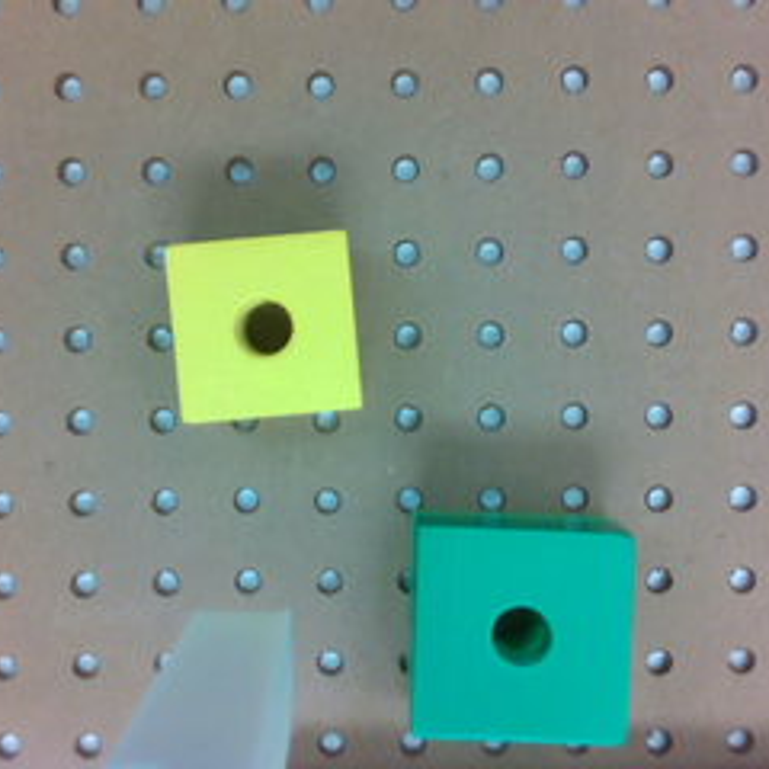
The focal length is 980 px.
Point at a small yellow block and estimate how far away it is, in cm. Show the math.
Location: (264, 305)
Edges: (255, 237), (272, 416)
Size in the image = √((272 - 255)² + (416 - 237)²) = 180 px
True size ≈ 4.9 cm
Depth = focal length × true size / size in the image = 980 × 4.9 / 180 = 26.7 cm
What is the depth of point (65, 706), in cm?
30.6
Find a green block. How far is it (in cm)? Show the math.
Location: (520, 597)
Edges: (413, 624), (628, 632)
Size in the image = √((628 - 413)² + (632 - 624)²) = 215 px
True size ≈ 5.9 cm
Depth = focal length × true size / size in the image = 980 × 5.9 / 215 = 26.9 cm
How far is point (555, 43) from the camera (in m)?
0.295
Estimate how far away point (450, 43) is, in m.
0.296
